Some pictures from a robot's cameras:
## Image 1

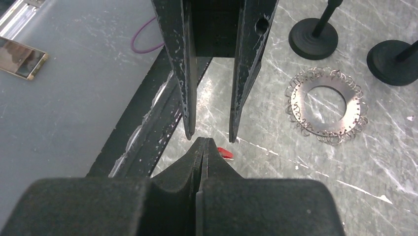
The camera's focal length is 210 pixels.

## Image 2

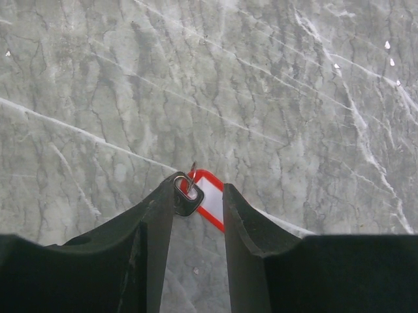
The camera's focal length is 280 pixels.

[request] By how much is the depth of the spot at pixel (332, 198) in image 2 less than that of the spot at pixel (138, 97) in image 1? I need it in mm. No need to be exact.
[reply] 298 millimetres
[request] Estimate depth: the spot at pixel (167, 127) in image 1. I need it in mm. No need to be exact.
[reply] 454 millimetres
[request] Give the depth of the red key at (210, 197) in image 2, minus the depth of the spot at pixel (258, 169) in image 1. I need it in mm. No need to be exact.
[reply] -252 millimetres
